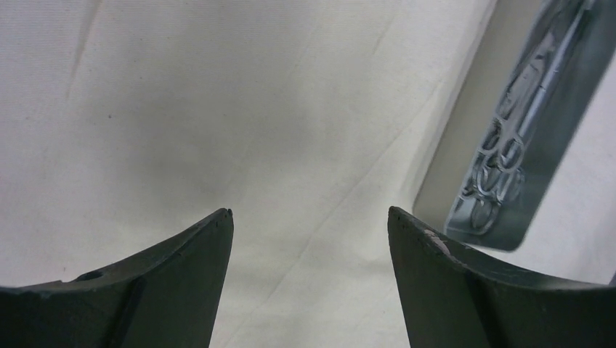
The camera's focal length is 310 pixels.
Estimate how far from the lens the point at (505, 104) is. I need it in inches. 8.4
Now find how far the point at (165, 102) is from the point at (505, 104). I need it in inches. 8.3
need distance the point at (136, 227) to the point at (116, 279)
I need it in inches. 3.3
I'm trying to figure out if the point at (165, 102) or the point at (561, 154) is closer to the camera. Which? point at (165, 102)
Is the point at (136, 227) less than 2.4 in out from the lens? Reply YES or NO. NO
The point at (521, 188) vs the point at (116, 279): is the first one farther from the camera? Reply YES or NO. YES
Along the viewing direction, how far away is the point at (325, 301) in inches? 8.1
